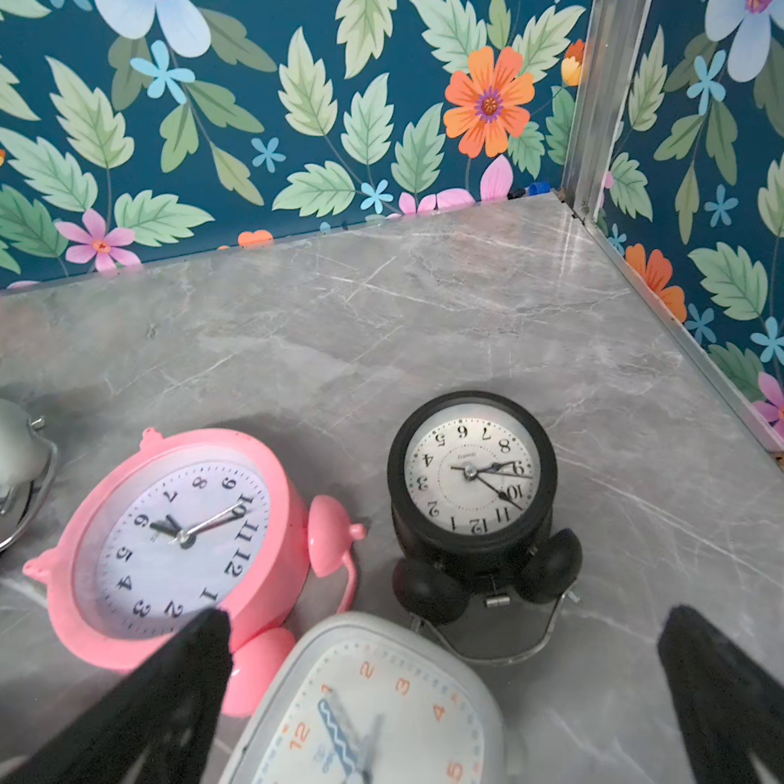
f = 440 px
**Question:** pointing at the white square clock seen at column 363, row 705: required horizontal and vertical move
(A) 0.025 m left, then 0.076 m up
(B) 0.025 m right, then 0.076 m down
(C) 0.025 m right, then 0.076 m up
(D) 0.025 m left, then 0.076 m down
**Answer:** D

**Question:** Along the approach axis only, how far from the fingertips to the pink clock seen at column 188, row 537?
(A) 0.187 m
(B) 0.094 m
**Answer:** B

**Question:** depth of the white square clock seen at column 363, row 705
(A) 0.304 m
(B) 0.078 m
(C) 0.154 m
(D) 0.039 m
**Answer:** C

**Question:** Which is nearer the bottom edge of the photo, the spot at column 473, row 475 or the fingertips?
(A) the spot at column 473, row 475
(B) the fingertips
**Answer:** B

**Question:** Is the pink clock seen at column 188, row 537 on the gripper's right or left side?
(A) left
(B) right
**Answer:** A

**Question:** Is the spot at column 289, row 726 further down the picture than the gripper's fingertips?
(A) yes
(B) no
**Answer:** A

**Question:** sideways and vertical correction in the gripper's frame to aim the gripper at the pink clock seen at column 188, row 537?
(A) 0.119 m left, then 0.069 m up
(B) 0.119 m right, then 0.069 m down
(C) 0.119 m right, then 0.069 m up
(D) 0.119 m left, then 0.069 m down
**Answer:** D

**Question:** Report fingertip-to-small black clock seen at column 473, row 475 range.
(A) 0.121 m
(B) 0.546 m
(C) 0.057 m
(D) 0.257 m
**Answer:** A

